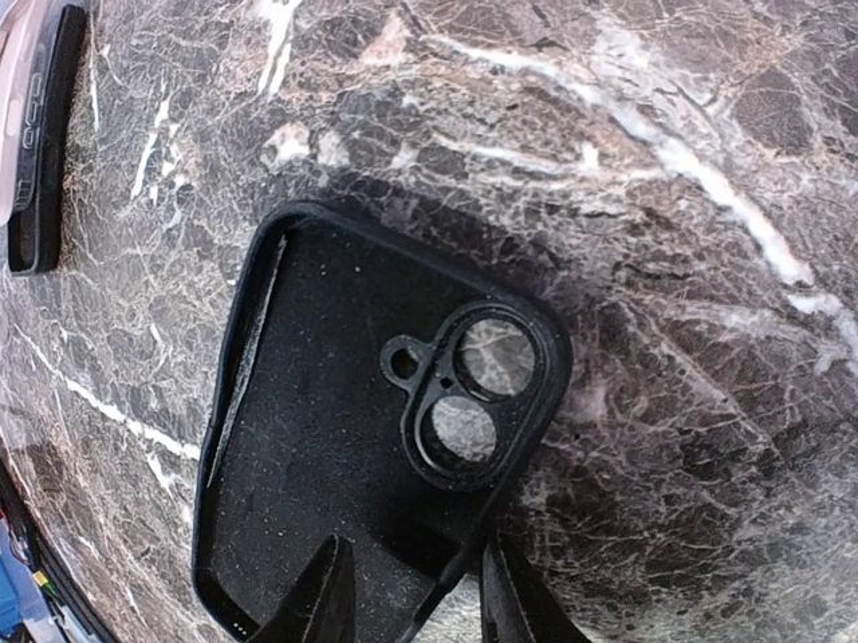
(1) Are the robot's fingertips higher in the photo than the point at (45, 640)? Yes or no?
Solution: yes
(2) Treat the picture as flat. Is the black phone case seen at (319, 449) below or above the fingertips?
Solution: above
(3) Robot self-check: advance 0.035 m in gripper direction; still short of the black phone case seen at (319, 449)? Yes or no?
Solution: no
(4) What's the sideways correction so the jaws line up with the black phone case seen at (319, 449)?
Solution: left by 25 mm
